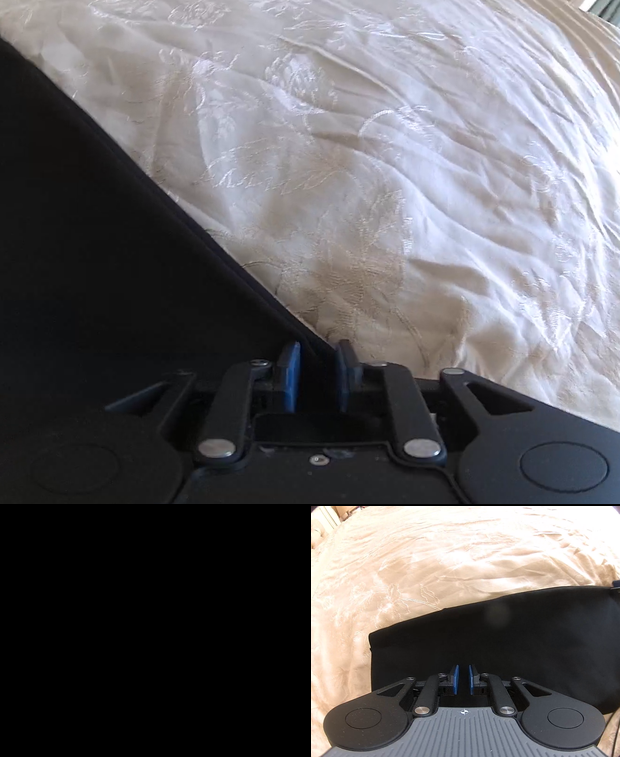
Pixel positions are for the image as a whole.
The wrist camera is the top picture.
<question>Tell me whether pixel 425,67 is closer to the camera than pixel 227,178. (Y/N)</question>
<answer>N</answer>
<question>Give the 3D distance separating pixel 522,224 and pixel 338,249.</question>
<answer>147 millimetres</answer>
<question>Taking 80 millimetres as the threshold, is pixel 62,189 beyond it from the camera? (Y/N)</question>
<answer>Y</answer>
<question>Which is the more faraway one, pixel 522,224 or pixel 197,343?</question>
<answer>pixel 522,224</answer>
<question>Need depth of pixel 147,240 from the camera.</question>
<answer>150 millimetres</answer>
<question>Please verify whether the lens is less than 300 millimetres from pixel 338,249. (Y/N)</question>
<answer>Y</answer>
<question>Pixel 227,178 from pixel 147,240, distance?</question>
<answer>55 millimetres</answer>
